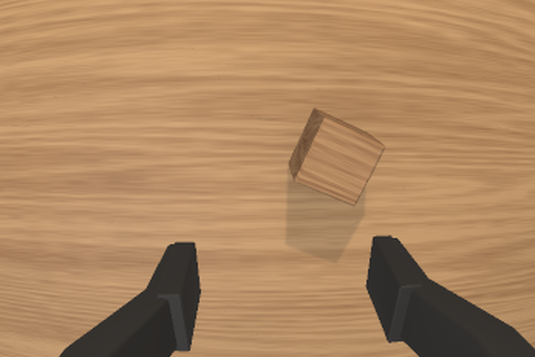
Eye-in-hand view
Aligning the claw with the block in the gripper frame takes 3 cm right and 2 cm up.
Lining my fingers up with the spot at (328, 88) takes a sideways move of 3 cm right.
Looking down the gripper's axis, the fingertips are behind the block by 7 cm.
The gripper, to aim squarely at the spot at (328, 88), must move in the image up.
